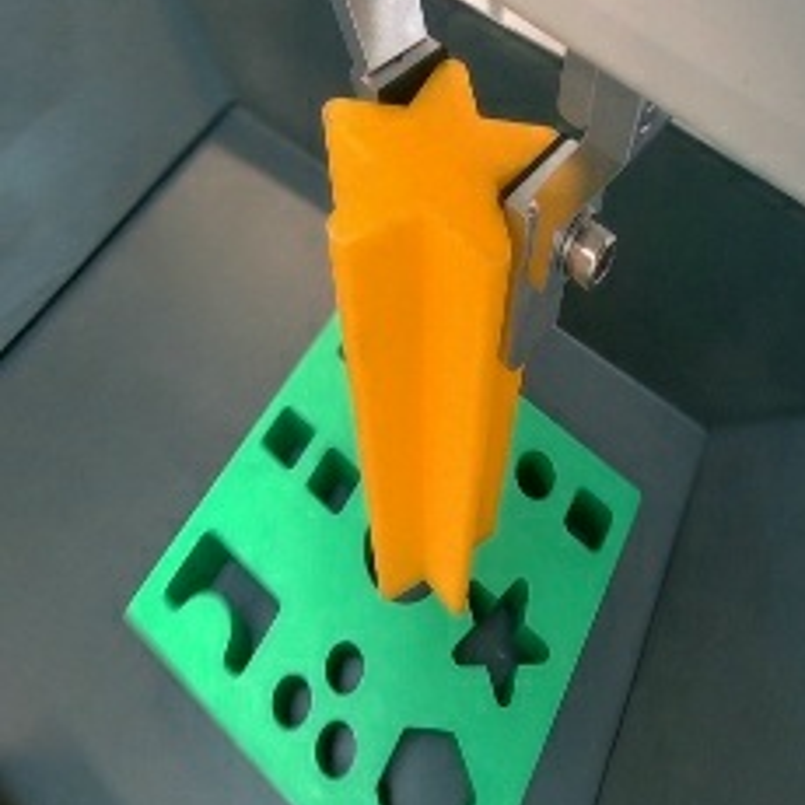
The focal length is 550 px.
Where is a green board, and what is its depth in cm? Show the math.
Pixel: (285, 533)
Edges: (221, 473), (553, 706)
Apparent size = sqrt((553 - 221)^2 + (706 - 473)^2) = 406 px
Actual size: about 22.8 cm
Depth = focal length * actual size / apparent size = 550 * 22.8 / 406 = 30.9 cm
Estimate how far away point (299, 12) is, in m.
0.447
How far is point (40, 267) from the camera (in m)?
0.437
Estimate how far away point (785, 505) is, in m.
0.353
